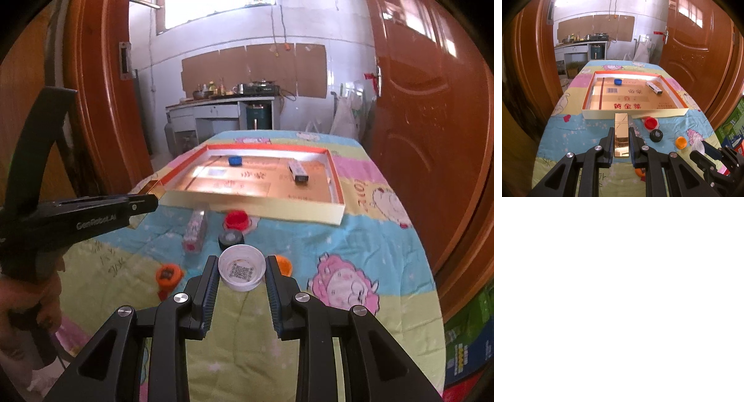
**Question:** Taking depth into account, what's the distance between the surface at [183, 231] and the white cap at pixel [241, 272]? Reply in plain English.
**Answer:** The surface at [183, 231] and the white cap at pixel [241, 272] sit about 6.1 in from each other.

**Question:** Taking depth into account, what's the distance between the surface at [221, 119] and the surface at [349, 306]? Reply in plain English.
**Answer:** The surface at [221, 119] and the surface at [349, 306] sit about 86.5 in from each other.

**Question:** Taking depth into account, what's the distance between the surface at [111, 216] and the surface at [258, 169]? Reply in plain English.
**Answer:** The surface at [111, 216] and the surface at [258, 169] sit about 12.1 in from each other.

**Question:** Taking depth into account, what's the distance between the surface at [191, 305] and the surface at [375, 150]? Reply in plain English.
**Answer:** The surface at [191, 305] and the surface at [375, 150] sit about 45.5 in from each other.

**Question:** How far away from the viewer does the white cap at pixel [241, 272] sit? Reply in plain English.
**Answer:** The camera sees the white cap at pixel [241, 272] at a depth of 4.6 in.

**Question:** Work out whether the surface at [183, 231] or the surface at [375, 150] is the more distant one. Reply in plain English.
**Answer:** When the surface at [183, 231] and the surface at [375, 150] are compared by camera distance, the farther is the surface at [375, 150].

**Question:** For this photo, is the surface at [191, 305] or the surface at [349, 306] closer to the camera? Reply in plain English.
**Answer:** Between the surface at [191, 305] and the surface at [349, 306], the one that comes first in depth is the surface at [191, 305].

